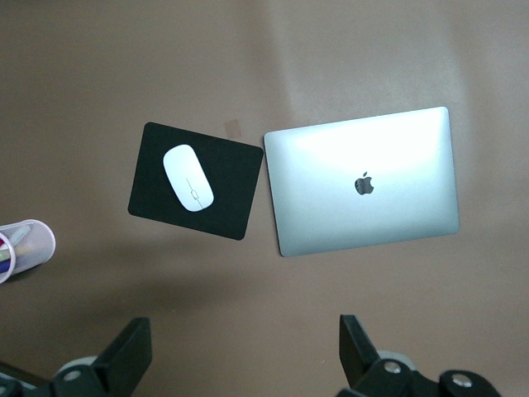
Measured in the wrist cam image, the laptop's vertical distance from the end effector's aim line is 6.4 cm up.
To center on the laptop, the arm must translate right.
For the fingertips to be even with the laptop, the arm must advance 37.1 cm.
